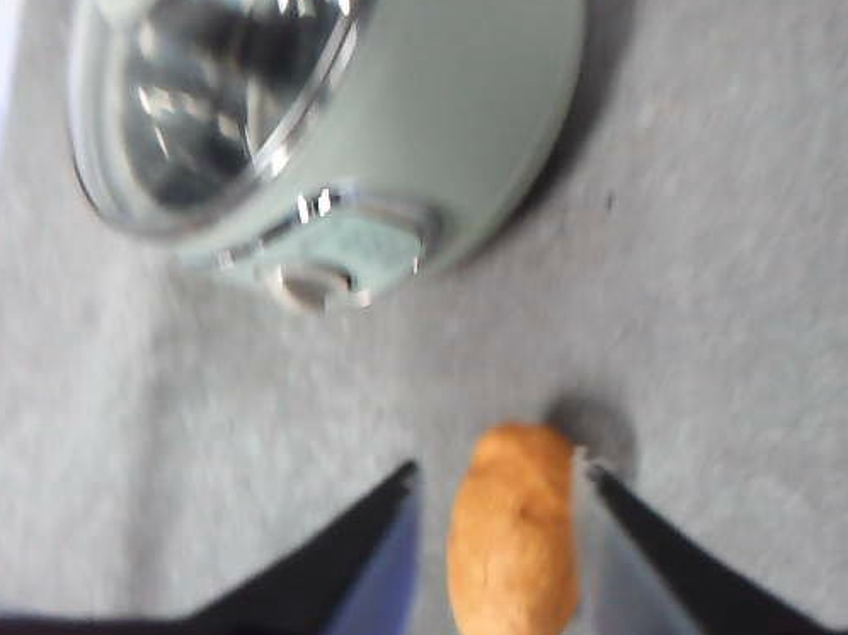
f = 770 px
Operator: How far does the hand have to reach forward to get level with the potato seen at (513,564)? (in millimetres) Return JSON.
Robot: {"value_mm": 137}
Operator: Please tell me if, in the camera image, the end effector must shift up or down to be aimed at the potato seen at (513,564). Return JSON.
Robot: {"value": "down"}
